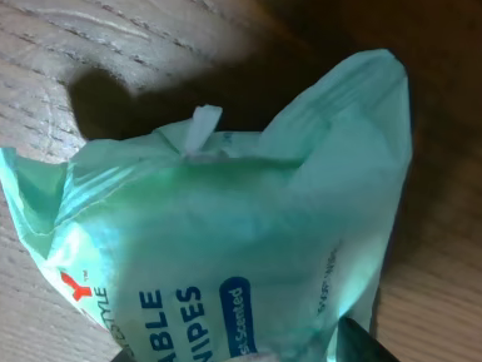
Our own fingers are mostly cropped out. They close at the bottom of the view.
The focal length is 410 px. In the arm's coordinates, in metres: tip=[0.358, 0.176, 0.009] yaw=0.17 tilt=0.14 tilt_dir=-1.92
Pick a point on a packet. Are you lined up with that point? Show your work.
Packet: at (214, 263)
Going straight down, the gripper lands at: (234, 360)
Gap right in the picture: about -0.002 m
Gap up in the picture: about 0.036 m
Picture right, in the arm's axes = (cos(yaw), sin(yaw)) = (cos(0.17), sin(0.17)) = (0.986, 0.169)
Picture up, in the arm's axes = (-sin(yaw), cos(yaw)) = (-0.169, 0.986)
Move = gap right * picture right + gap up * picture up = -0.002 * (0.986, 0.169) + 0.036 * (-0.169, 0.986) = (-0.008, 0.035) m
Goal = tip + move = (0.358, 0.176) + (-0.008, 0.035) = (0.350, 0.211) m
Length of the move = sqrt((-0.008)^2 + 0.035^2) = 0.036 m
Lined up (within 0.02 m)? 0.036 >= 0.02, so no
